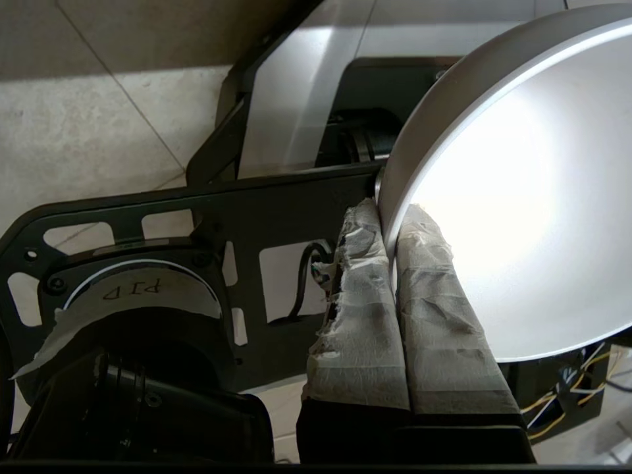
camera distance: the spot at (83, 278) less than the spot at (151, 21)?
Options: Yes | No
Yes
Give me the depth of the spot at (318, 203).
Options: 81mm | 42mm | 156mm | 302mm
302mm
Estimate how far from the lens the spot at (113, 150) is.
Options: 663mm | 461mm | 956mm
663mm
As seen in the photo, which lies farther from the camera: the spot at (100, 287) or the spot at (16, 111)?
Options: the spot at (16, 111) | the spot at (100, 287)
the spot at (16, 111)
dist the spot at (100, 287) to the spot at (166, 173)?
Options: 2127mm | 503mm | 1034mm | 245mm
503mm
